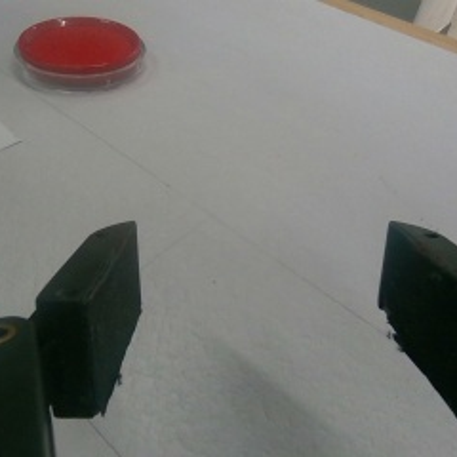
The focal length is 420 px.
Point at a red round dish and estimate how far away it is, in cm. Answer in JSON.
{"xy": [77, 52], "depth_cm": 25.6}
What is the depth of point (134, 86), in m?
0.26
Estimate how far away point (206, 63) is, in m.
0.29
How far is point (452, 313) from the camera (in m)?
0.07
